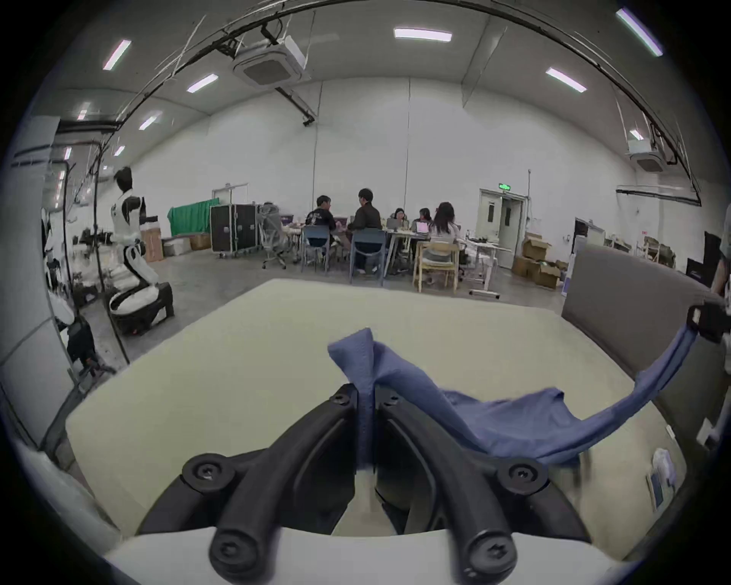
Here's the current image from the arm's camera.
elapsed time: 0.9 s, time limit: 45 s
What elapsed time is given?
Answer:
0.9 s
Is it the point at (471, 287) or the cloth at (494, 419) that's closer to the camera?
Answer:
The cloth at (494, 419).
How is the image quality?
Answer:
It is a wide fisheye view with dark corners and a slightly soft, hazy look.
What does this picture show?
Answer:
A gripper holds part of a blue cloth above a pale table in a large white room, with people sitting at desks in the background.
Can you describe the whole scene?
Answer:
A black gripper in the foreground pinches a blue cloth over a pale table, and the cloth stretches to another dark gripper on the right. Behind the table, several people sit at desks with laptops in a big room with white walls and ceiling lights. A black and white robot stands on the left, and cardboard boxes are stacked near a door on the right.
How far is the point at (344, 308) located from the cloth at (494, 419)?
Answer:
78 centimetres.
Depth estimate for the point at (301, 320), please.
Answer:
88 centimetres.
